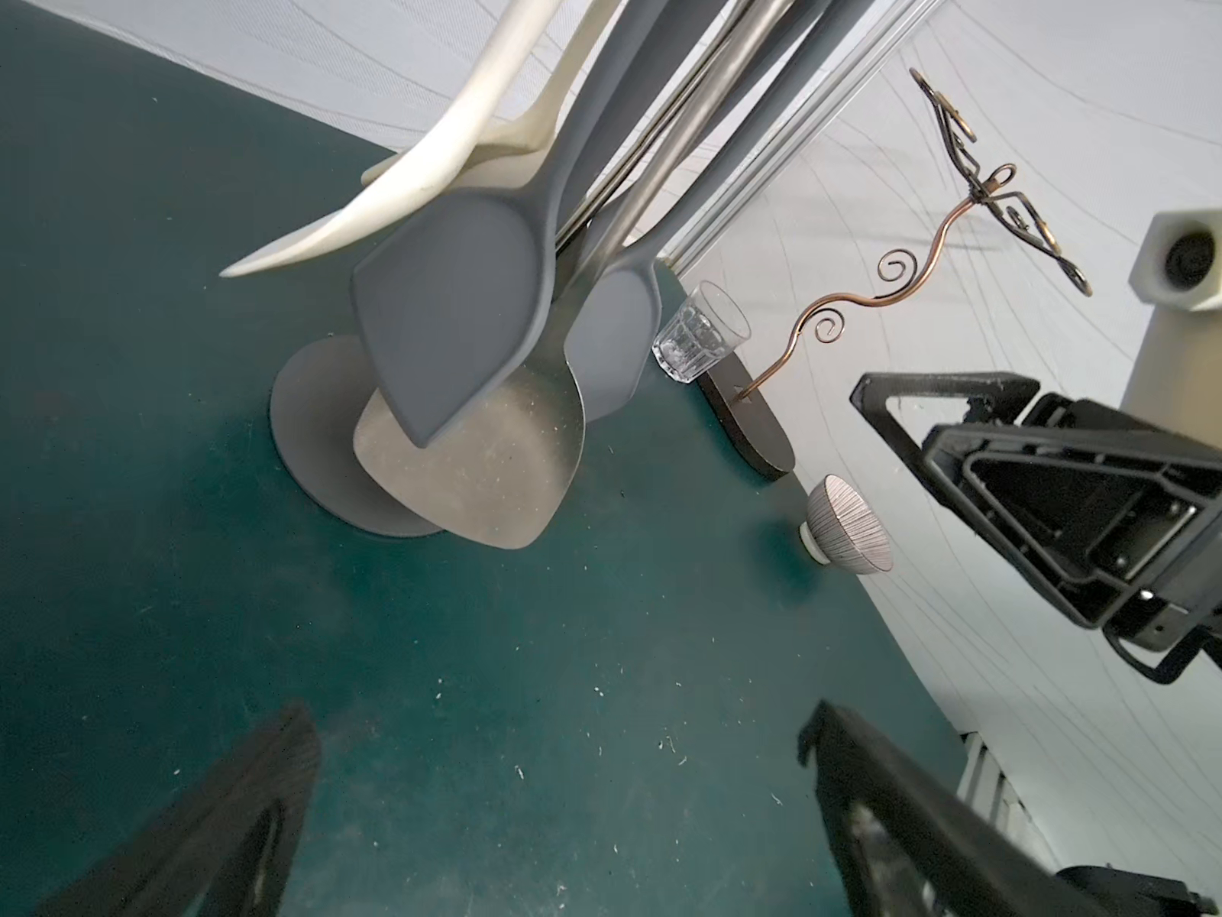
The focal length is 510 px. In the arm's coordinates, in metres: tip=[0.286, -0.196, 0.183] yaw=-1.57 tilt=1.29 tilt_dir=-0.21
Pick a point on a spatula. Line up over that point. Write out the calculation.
Spatula: pixel (489, 482)
Where the gripper would land: (304, 851)
Offset right in the picture ≈ 0.020 m
Offset up in the picture ≈ 0.124 m
Picture right, in the arm's axes = (cos(yaw), sin(yaw)) = (cos(-1.57), sin(-1.57)) = (0.001, -1.000)
Picture up, in the arm's axes = (-sin(yaw), cos(yaw)) = (1.000, 0.001)
Move = offset right × picture right + offset up × picture up = 0.020 × (0.001, -1.000) + 0.124 × (1.000, 0.001) = (0.124, -0.020) m
Goal = tip + move = (0.286, -0.196) + (0.124, -0.020) = (0.410, -0.216) m
Length of the move = √(0.124² + (-0.020)²) = 0.126 m
Lined up to begin with (within 0.02 m)? 0.126 ≥ 0.02, so no
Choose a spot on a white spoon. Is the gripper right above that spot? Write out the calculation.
White spoon: pixel (428, 166)
Where the gripper would land: (304, 851)
Offset right in the picture ≈ -0.059 m (measured parallel to the ground, though from here the point appears right of the landing spot)
Offset up in the picture ≈ 0.175 m
Picture right, in the arm's axes = (cos(yaw), sin(yaw)) = (cos(-1.57), sin(-1.57)) = (0.001, -1.000)
Picture up, in the arm's axes = (-sin(yaw), cos(yaw)) = (1.000, 0.001)
Move = offset right × picture right + offset up × picture up = -0.059 × (0.001, -1.000) + 0.175 × (1.000, 0.001) = (0.175, 0.059) m
Goal = tip + move = (0.286, -0.196) + (0.175, 0.059) = (0.461, -0.137) m
Length of the move = √(0.175² + 0.059²) = 0.185 m
Lined up (within 0.02 m)? 0.185 ≥ 0.02, so no
